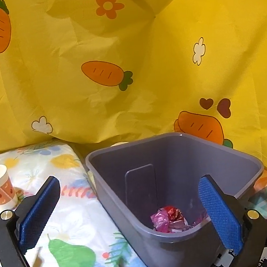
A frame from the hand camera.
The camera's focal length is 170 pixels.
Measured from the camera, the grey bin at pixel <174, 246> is 13.2 centimeters away.
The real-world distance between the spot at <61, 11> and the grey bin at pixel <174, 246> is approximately 60.7 centimeters.
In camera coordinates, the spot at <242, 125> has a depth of 35.3 centimeters.
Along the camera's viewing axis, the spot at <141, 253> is 17.6 centimeters out.
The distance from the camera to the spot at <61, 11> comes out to 40.5 centimeters.
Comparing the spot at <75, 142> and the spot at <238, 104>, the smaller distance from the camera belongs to the spot at <238, 104>.
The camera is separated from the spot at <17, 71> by 36.1 centimeters.
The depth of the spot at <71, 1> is 38.4 centimeters.
